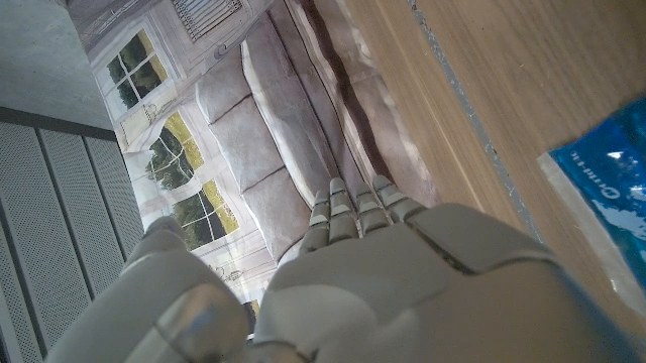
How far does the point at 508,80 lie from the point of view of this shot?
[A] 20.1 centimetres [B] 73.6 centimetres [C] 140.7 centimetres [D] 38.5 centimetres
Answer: [A] 20.1 centimetres
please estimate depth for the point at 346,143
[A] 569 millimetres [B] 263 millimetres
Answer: [A] 569 millimetres
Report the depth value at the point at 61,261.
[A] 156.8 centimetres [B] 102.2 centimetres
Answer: [B] 102.2 centimetres
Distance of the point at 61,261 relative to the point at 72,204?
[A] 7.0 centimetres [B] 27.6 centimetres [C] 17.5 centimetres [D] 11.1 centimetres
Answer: [B] 27.6 centimetres
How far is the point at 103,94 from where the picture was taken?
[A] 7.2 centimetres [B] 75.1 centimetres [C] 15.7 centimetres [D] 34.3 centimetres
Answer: [B] 75.1 centimetres
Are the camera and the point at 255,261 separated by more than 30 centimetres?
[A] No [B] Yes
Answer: [B] Yes
